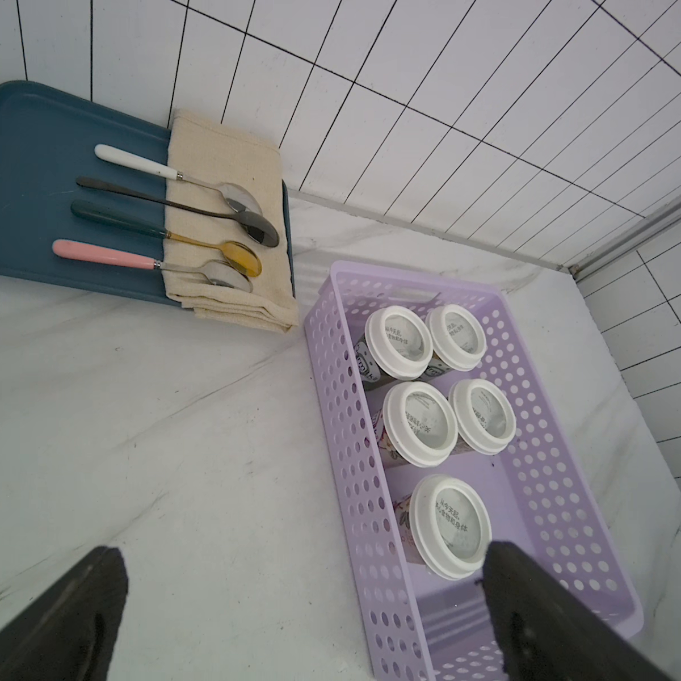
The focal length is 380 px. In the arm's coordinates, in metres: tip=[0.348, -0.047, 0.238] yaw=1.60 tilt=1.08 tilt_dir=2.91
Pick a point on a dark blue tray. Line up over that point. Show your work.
Dark blue tray: pixel (12, 176)
Going straight down, the gripper lands at: (150, 580)
Gap right in the picture ≈ -0.179 m
Gap up in the picture ≈ 0.298 m
Picture right, in the arm's axes = (cos(yaw), sin(yaw)) = (cos(1.60), sin(1.60)) = (-0.029, 1.000)
Picture up, in the arm's axes = (-sin(yaw), cos(yaw)) = (-1.000, -0.029)
Move = gap right · picture right + gap up · picture up = -0.179 · (-0.029, 1.000) + 0.298 · (-1.000, -0.029) = (-0.293, -0.188) m
Target = tip + move = (0.348, -0.047) + (-0.293, -0.188) = (0.055, -0.235) m
Distance to move = √((-0.293)² + (-0.188)²) = 0.348 m
Lined up before the move (within 0.02 m)? 0.348 ≥ 0.02, so no
